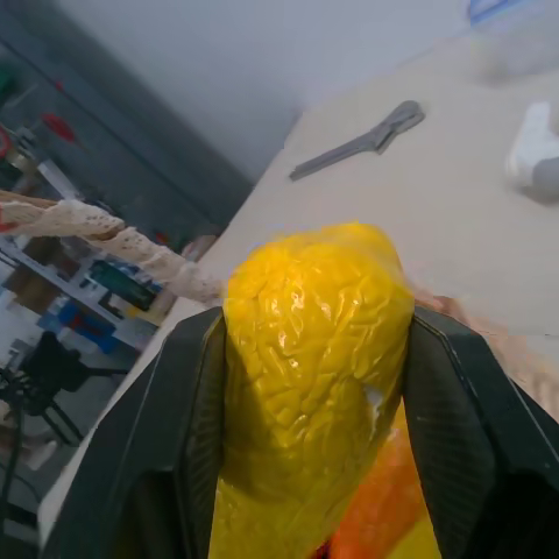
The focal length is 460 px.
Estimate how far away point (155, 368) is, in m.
0.07
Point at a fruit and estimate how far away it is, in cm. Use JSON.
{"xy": [312, 348], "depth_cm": 7.9}
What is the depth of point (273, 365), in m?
0.08
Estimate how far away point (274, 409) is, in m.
0.08
